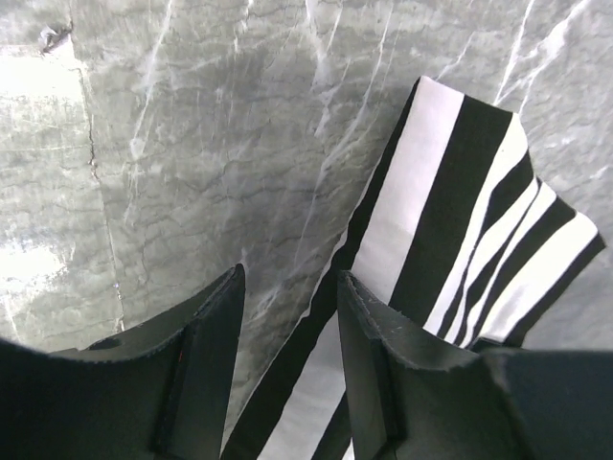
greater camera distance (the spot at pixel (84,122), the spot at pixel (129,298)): the spot at pixel (129,298)
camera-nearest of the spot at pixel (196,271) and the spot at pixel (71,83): the spot at pixel (71,83)
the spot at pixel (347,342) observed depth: 12 cm
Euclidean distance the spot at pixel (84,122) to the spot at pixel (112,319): 8 cm
